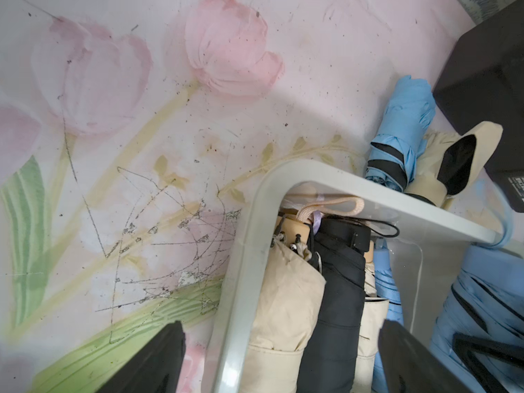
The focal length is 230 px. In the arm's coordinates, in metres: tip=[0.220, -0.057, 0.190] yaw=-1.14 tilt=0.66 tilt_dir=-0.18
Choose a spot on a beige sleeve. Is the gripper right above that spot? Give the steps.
Beige sleeve: at (460, 159)
Where the gripper would land: (259, 310)
Error right in the picture ≈ 0.270 m
Error up in the picture ≈ 0.110 m
Picture right, in the arm's axes = (cos(yaw), sin(yaw)) = (cos(-1.14), sin(-1.14)) = (0.418, -0.909)
Picture up, in the arm's axes = (-sin(yaw), cos(yaw)) = (0.909, 0.418)
Move = error right * picture right + error up * picture up = 0.270 * (0.418, -0.909) + 0.110 * (0.909, 0.418) = (0.213, -0.199) m
New position = tip + move = (0.220, -0.057) + (0.213, -0.199) = (0.433, -0.256) m
Distance to move = sqrt(0.213^2 + (-0.199)^2) = 0.291 m
Lined up (within 0.02 m)? 0.291 >= 0.02, so no
